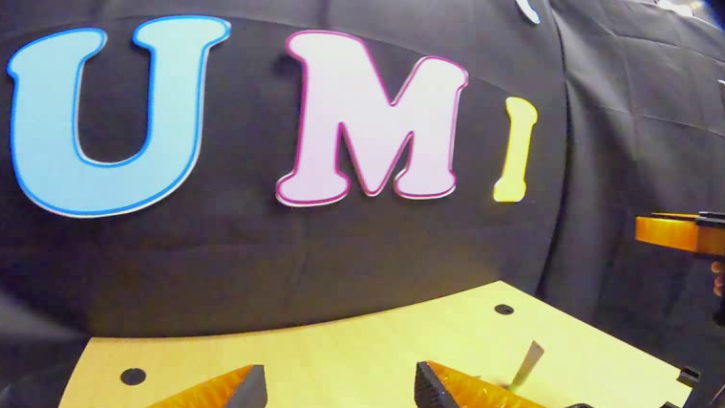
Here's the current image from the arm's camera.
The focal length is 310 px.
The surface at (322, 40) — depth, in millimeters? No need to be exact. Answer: 408 millimeters
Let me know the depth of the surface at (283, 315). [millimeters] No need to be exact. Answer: 518 millimeters
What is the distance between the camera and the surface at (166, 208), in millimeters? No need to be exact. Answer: 372 millimeters
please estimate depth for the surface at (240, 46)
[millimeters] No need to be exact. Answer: 356 millimeters
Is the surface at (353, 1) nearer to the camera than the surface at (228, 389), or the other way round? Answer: the surface at (228, 389)
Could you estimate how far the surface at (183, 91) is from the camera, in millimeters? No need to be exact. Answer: 336 millimeters
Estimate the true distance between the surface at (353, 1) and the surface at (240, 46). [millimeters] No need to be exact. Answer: 214 millimeters
